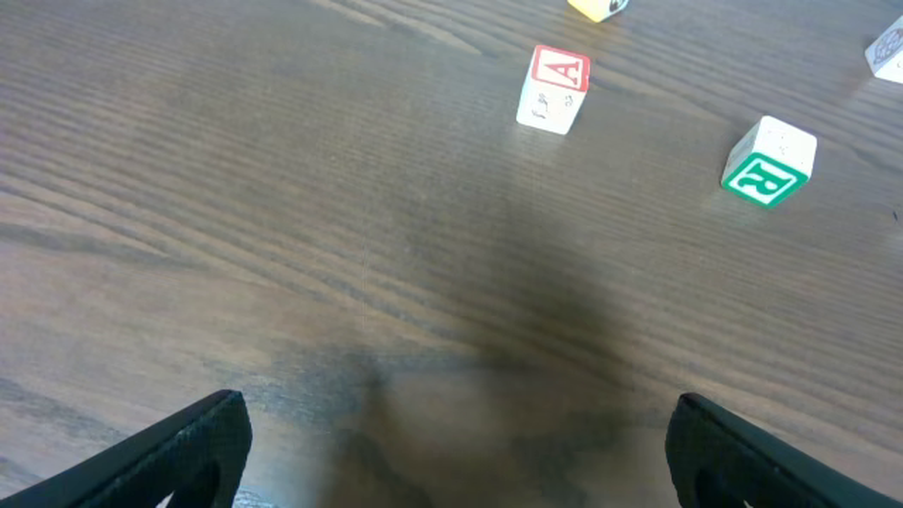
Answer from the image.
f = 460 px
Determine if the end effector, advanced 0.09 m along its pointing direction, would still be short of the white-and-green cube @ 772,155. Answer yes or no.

Yes

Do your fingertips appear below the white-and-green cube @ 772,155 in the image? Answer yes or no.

Yes

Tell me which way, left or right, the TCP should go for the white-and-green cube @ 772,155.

right

